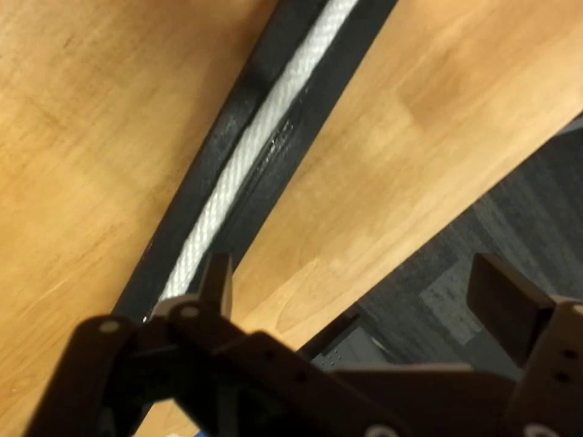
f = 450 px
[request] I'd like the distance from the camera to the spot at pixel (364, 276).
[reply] 44.6 cm
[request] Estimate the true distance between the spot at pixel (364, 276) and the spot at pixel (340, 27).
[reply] 24.0 cm
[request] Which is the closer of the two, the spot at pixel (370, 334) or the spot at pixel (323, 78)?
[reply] The spot at pixel (323, 78)
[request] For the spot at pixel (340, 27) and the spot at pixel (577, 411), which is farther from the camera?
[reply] The spot at pixel (340, 27)
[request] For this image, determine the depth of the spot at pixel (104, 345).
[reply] 9.8 cm
